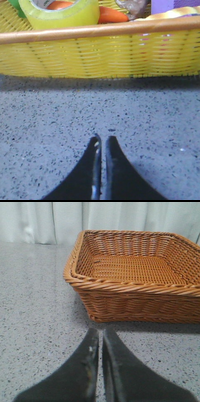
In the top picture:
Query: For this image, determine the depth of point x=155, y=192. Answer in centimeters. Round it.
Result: 7 cm
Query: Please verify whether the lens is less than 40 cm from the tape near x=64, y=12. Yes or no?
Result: Yes
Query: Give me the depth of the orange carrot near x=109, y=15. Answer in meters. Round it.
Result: 0.33 m
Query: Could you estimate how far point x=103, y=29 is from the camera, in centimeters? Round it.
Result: 16 cm
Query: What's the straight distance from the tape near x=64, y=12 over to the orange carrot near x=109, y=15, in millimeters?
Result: 89 mm
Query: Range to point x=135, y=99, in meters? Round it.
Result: 0.20 m
